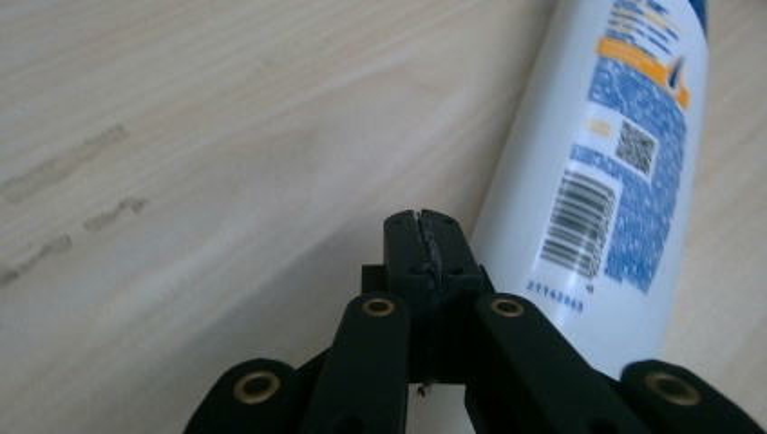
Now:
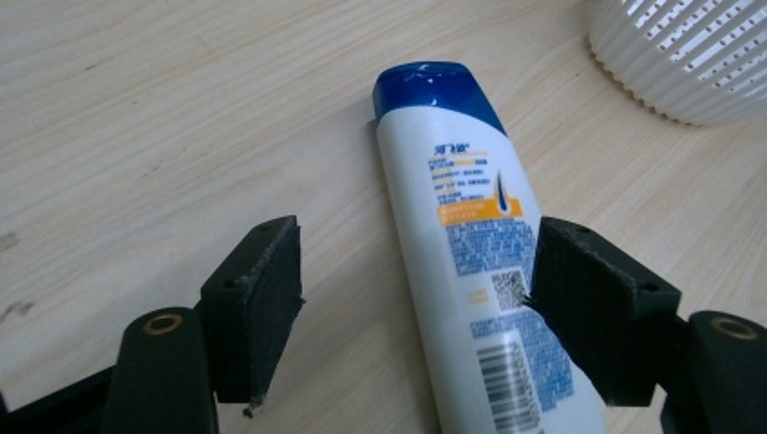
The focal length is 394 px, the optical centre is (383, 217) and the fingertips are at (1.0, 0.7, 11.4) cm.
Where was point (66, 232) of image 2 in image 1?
[176, 126]
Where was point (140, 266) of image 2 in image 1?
[260, 164]
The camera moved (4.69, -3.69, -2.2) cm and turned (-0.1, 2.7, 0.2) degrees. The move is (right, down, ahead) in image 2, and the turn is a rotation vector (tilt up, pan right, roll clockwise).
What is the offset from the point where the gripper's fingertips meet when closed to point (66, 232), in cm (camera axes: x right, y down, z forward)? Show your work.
Same point in image 1: (176, 126)
Lens distortion: small
Without the rotation = (176, 126) rotated by (0.1, -2.7, -0.2) degrees = (151, 124)
Disparity in y = 124 - 232 = -108 px
Pixels from centre = 124 - 217 = -93 px
Depth = (focal length · move down - pixels from centre · move ahead) / disparity = (394 · (-3.69) - (-93) · (-2.2)) / (-108) = (-1453.86 - 204.6) / (-108) = -1658.46 / (-108) = 15.4 cm
Right of the camera ≈ -12.6 cm
Down from the camera ≈ 0.6 cm
From the fingertips = (right, down, depth) - fingertips = (-12.6, 0.6, 15.4) - (1.0, 0.7, 11.4) = (-13.6, -0.1, 4.0) cm
Between the fingers? no
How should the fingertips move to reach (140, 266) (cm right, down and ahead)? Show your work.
Same point in image 1: (260, 164)
Lens distortion: small
Without the rotation = (260, 164) rotated by (0.1, -2.7, -0.2) degrees = (239, 163)
Disparity in y = 163 - 266 = -103 px
Pixels from centre = 163 - 217 = -54 px
Depth = (focal length · move down - pixels from centre · move ahead) / disparity = (394 · (-3.69) - (-54) · (-2.2)) / (-103) = (-1453.86 - 118.8) / (-103) = -1572.66 / (-103) = 15.3 cm
Right of the camera = (x - centre x) · depth / focal length = (140 - 383) · 15.3 / 394 = -9.4 cm
Down from the camera = (y - centre y) · depth / focal length = (266 - 217) · 15.3 / 394 = 1.9 cm
From the fingertips = (right, down, depth) - fingertips = (-9.4, 1.9, 15.3) - (1.0, 0.7, 11.4) = (-10.4, 1.2, 3.9) cm
Between the fingers? no
